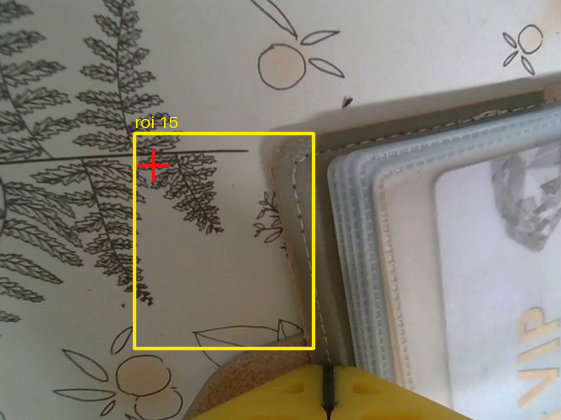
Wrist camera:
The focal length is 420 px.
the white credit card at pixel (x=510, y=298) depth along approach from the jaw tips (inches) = 0.2
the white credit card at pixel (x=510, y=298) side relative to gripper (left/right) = right
